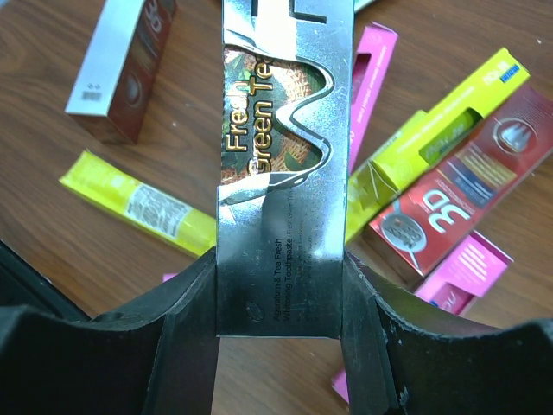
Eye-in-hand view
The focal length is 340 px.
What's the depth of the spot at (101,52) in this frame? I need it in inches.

approximately 12.7 inches

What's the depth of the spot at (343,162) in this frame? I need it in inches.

approximately 5.1 inches

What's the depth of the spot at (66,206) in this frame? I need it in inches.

approximately 13.3 inches

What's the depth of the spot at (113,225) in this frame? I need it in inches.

approximately 12.9 inches

